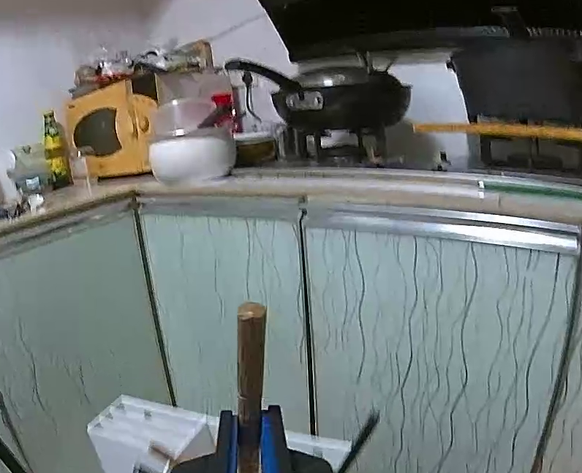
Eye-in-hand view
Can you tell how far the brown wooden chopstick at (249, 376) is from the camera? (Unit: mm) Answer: 104 mm
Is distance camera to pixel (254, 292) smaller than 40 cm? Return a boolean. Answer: false
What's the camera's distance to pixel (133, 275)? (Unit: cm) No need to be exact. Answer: 102 cm
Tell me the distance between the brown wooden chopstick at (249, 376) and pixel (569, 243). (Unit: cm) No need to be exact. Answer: 55 cm
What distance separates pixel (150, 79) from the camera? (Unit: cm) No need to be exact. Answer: 116 cm
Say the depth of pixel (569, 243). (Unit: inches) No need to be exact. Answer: 20 in
